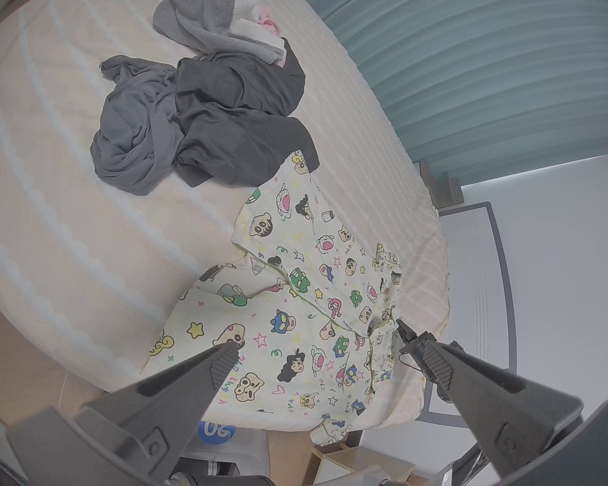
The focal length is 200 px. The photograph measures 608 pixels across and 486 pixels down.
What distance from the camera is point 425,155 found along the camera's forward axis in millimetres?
1413

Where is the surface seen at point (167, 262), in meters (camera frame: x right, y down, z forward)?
(-0.173, 0.023, 0.232)

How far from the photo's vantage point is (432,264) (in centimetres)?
81.7

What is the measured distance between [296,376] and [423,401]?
0.91 m

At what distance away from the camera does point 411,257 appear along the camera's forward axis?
0.80 meters

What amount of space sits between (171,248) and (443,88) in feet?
5.45

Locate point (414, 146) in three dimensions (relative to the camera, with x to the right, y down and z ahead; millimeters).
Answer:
(874, -798, 1395)

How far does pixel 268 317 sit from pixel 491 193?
182.3 cm

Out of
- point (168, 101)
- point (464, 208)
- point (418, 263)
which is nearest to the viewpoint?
point (168, 101)

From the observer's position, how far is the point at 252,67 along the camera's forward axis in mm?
280

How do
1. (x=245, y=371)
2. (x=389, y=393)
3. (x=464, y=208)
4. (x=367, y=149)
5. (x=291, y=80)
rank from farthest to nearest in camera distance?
(x=464, y=208)
(x=367, y=149)
(x=389, y=393)
(x=291, y=80)
(x=245, y=371)

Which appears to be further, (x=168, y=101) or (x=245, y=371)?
(x=245, y=371)

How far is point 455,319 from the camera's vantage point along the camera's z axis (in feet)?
2.90

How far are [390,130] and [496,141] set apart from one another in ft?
3.16

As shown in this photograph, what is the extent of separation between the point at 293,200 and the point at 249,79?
0.737ft

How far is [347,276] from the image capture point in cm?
46.9

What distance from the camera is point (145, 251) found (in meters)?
0.22

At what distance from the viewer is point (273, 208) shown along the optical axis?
0.34m

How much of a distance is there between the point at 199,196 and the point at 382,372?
1.858ft

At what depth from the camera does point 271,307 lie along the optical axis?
1.016 ft

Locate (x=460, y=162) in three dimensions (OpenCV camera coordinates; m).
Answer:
(1.270, -0.681, 1.304)

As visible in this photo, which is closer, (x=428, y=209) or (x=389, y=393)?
(x=389, y=393)

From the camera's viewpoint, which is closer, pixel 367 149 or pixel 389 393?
pixel 389 393
